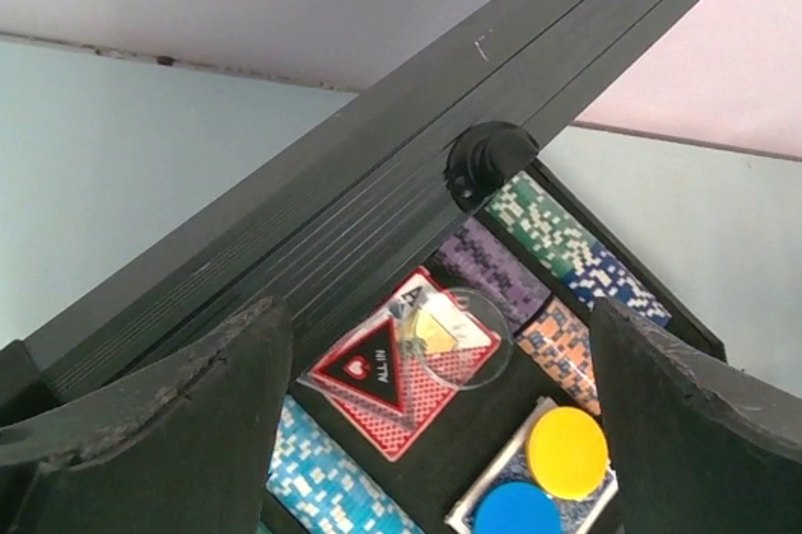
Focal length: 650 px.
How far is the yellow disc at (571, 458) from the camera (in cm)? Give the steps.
True size ~ 5.2 cm
Edge pixels: (535, 422), (599, 486)
Size in pixels = sqrt((599 - 535)**2 + (486 - 422)**2) = 91 px
Depth = focal length * true size / size in pixels = 650 * 5.2 / 91 = 37.1 cm
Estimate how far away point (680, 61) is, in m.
0.466
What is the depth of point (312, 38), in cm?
44.3
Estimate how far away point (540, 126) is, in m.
0.194
